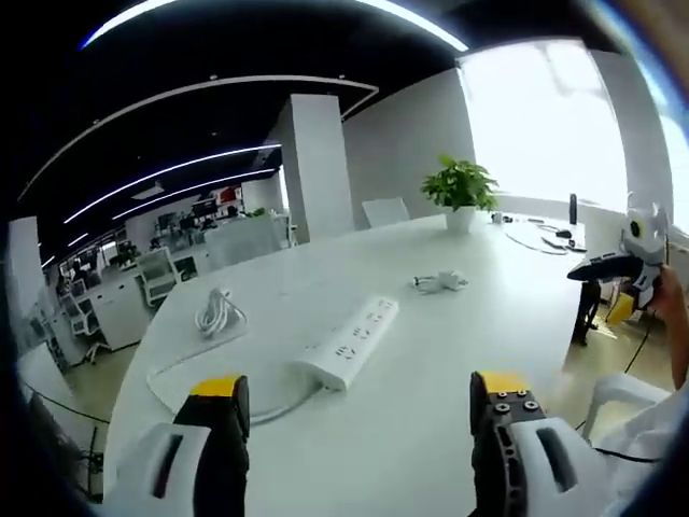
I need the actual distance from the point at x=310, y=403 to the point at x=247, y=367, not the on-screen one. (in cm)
13.5cm
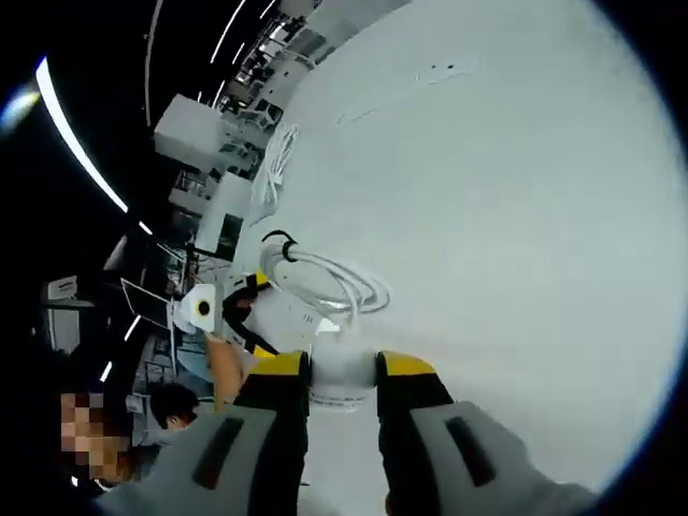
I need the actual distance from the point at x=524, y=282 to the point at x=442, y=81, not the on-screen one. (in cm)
28.7cm
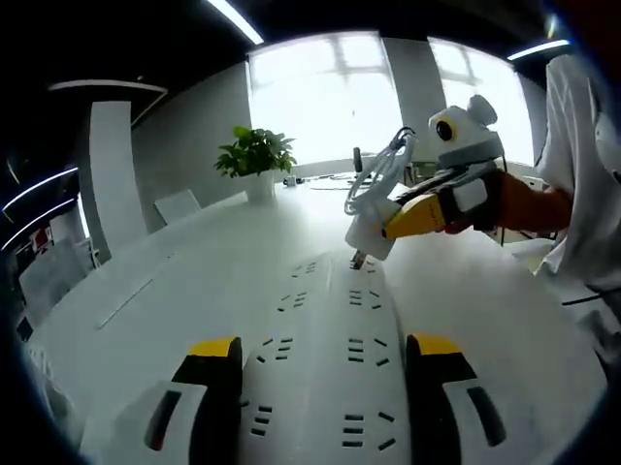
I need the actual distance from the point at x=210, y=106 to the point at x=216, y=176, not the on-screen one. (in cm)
98.9cm
